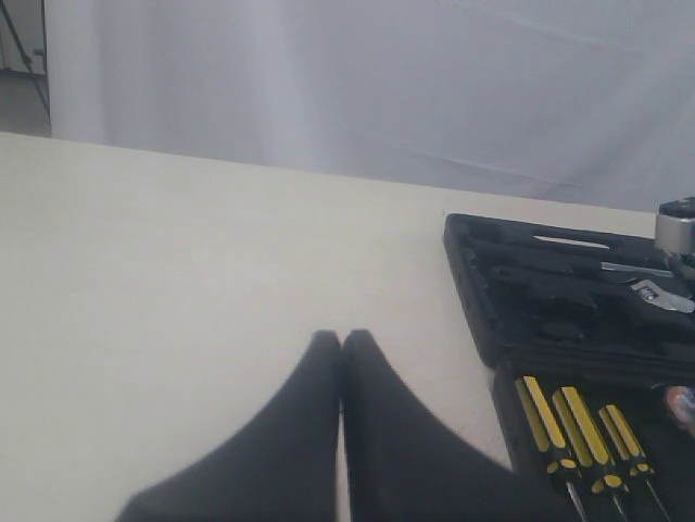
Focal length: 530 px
Question: Checking: how far is the spot at pixel (635, 113) from my camera right now, in mm? Leave out the unit.
Answer: 1073

Question: Report the depth value at the open black toolbox at (479, 295). (in mm) Leave out the unit.
Answer: 448

Question: The spot at pixel (126, 444) nearer to the lens than the spot at pixel (343, 238)?
Answer: Yep.

Question: What's the distance to the spot at pixel (636, 401) from the camera position, in mm? Leave out the unit.
Answer: 375

Question: If I'm looking through this camera, how far away is the spot at pixel (75, 491), in mm? Leave out the unit.
Answer: 280

Question: How do the spot at pixel (160, 330) and the spot at pixel (264, 160) compare, which is closer to the camera?
Answer: spot at pixel (160, 330)

Question: For the log: distance between the open black toolbox at (479, 295) and the spot at pixel (160, 330), in mm? Leave out the unit.
Answer: 254

